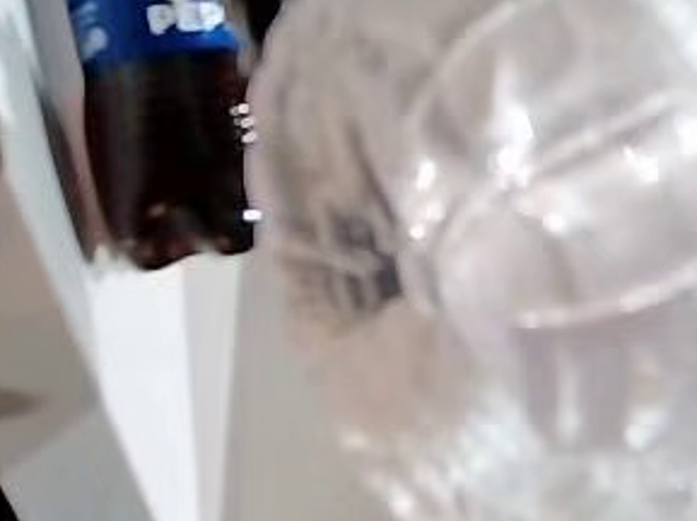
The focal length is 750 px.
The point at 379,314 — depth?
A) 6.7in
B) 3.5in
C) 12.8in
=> B) 3.5in
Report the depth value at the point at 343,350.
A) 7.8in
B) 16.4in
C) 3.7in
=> C) 3.7in
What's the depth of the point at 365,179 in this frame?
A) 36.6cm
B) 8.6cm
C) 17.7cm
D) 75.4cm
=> B) 8.6cm
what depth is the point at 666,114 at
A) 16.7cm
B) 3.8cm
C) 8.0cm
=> C) 8.0cm
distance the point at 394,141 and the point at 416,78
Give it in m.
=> 0.007m.
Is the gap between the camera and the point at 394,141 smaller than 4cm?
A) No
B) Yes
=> A) No
